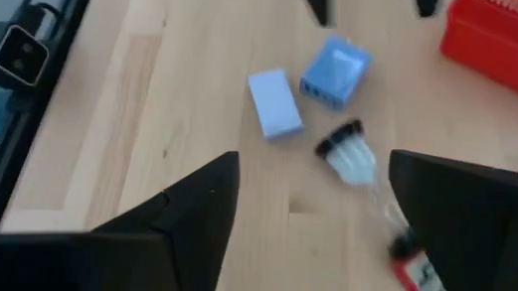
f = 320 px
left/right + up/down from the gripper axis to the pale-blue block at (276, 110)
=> left: 2.1 centimetres / down: 4.5 centimetres
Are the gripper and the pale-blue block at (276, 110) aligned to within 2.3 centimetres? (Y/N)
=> N
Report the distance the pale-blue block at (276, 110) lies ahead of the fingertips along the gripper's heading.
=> approximately 17.2 centimetres
